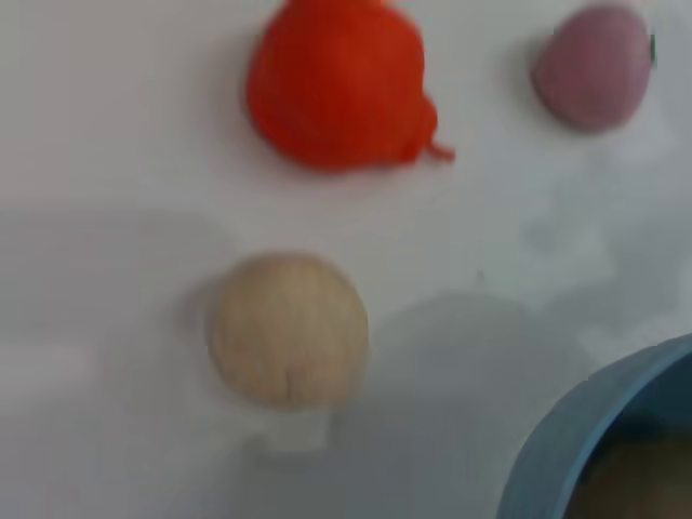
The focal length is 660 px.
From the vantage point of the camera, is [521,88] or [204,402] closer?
[204,402]

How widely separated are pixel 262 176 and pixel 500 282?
12.3 centimetres

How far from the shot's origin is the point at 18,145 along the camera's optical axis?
27.4 centimetres

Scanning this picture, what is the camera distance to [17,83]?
11.15 inches

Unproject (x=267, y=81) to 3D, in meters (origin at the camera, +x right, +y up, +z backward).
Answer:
(-0.030, 0.076, -0.278)

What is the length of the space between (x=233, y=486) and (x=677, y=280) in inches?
9.74

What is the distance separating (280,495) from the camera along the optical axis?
254 millimetres

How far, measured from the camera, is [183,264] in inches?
10.86

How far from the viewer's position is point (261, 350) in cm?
23.4

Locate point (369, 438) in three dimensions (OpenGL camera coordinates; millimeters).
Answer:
(12, -73, -272)

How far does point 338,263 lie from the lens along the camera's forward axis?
296mm

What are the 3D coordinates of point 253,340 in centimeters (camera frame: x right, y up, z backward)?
(-3.0, -2.8, -23.5)

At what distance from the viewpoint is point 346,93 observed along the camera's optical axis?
264 millimetres

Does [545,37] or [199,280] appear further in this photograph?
[545,37]

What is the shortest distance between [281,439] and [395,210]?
11.9 centimetres

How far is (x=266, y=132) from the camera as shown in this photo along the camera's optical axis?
0.295 metres

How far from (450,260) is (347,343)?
0.305 feet

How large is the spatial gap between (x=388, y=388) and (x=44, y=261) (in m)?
0.149

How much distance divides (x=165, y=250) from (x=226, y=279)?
0.040 m

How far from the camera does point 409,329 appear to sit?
294 millimetres

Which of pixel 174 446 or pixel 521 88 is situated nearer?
pixel 174 446
